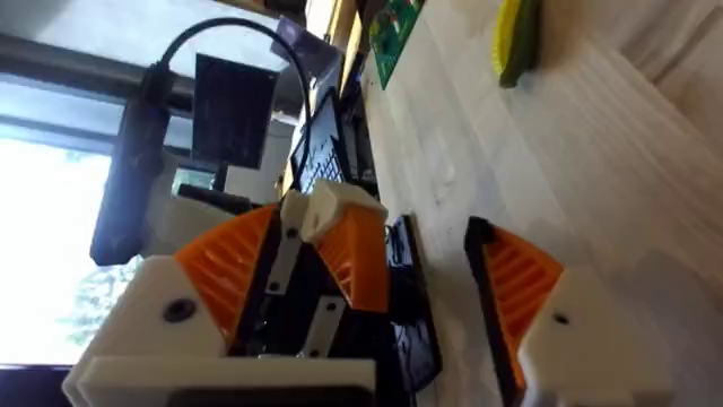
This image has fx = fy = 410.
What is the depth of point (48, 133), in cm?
299.7
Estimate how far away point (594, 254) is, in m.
0.259
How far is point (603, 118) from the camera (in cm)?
27.0
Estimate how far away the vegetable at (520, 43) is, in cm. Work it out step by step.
Real size ≈ 3.7 cm
Edge pixels: (492, 41), (537, 45)
Apparent size = √((537 − 492)² + (45 − 41)²) = 45 px
Depth = focal length × real size ÷ apparent size = 410 × 3.7 ÷ 45 = 33.7 cm
